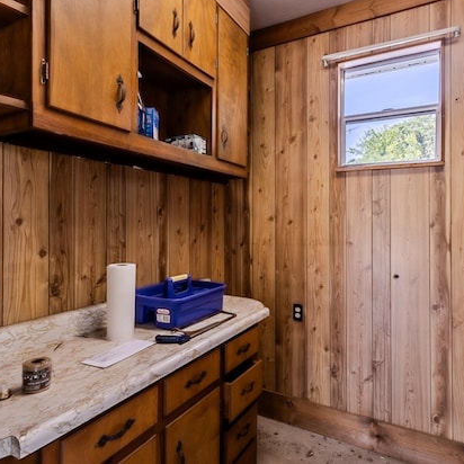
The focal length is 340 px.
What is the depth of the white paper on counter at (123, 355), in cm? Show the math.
Opposite edges: (91, 366), (149, 340)
True span ≈ 23.2 cm
Apparent span = √((149 - 91)² + (366 - 340)²) = 64 px
Distance = focal length · true span / apparent span = 340 · 23.2 / 64 = 123.2 cm
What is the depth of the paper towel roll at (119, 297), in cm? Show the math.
Opposite edges: (121, 262), (121, 341)
True span ≈ 31.9 cm
Apparent span = 341 - 262 = 79 px
Distance = focal length · true span / apparent span = 340 · 31.9 / 79 = 137.3 cm
